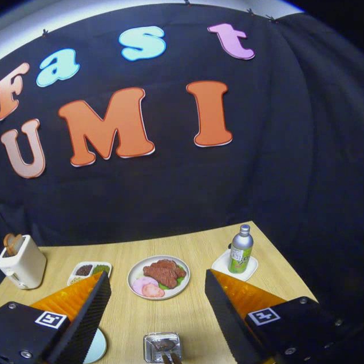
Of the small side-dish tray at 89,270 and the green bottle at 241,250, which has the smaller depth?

The green bottle

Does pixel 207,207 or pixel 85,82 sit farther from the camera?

Pixel 207,207

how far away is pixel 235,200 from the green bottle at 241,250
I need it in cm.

Approx. 39.0 centimetres

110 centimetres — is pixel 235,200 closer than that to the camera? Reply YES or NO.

YES

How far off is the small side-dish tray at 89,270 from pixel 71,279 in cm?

Approx. 7.7 centimetres

